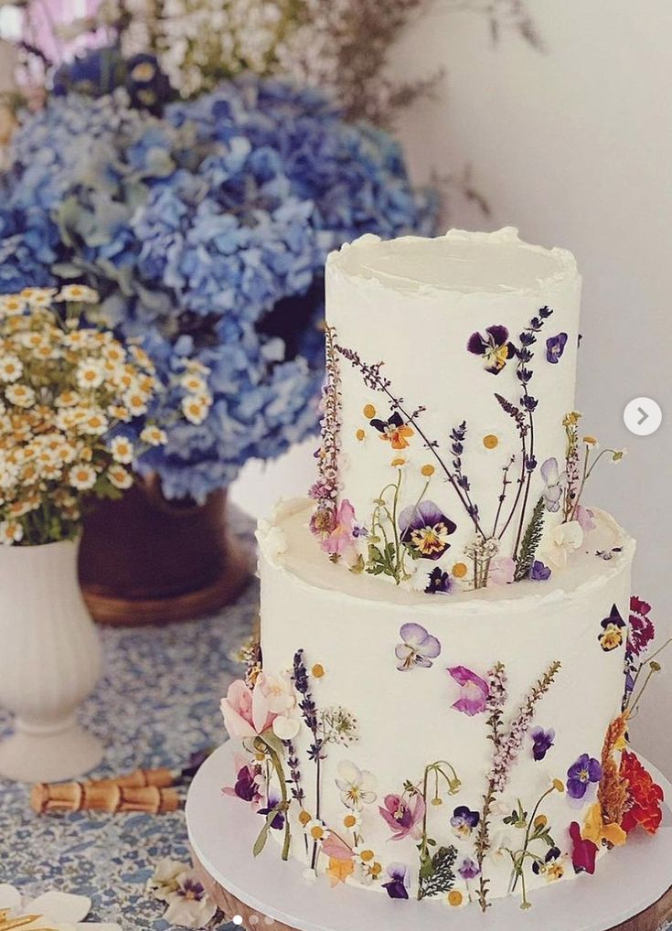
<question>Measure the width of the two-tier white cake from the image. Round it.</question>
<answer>It measures about 0.19 m.</answer>
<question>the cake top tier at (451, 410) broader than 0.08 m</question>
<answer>yep</answer>
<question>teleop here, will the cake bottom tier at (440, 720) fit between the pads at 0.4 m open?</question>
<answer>yep</answer>
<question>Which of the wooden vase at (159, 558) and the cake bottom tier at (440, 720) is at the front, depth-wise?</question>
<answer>The cake bottom tier sits closer.</answer>
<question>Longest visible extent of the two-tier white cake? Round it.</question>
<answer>That's around 0.34 m.</answer>
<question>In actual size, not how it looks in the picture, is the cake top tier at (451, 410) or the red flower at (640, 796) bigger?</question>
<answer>the cake top tier</answer>
